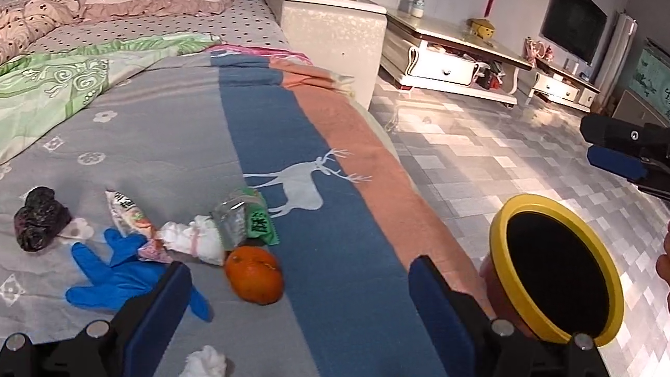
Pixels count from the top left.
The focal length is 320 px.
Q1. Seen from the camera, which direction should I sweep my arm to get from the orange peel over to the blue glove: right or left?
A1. left

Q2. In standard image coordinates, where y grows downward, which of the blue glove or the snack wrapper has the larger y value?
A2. the blue glove

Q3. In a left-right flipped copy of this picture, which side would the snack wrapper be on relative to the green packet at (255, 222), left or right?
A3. right

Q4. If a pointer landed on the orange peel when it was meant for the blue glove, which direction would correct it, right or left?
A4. left

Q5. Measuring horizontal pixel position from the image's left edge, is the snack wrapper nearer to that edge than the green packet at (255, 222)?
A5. yes

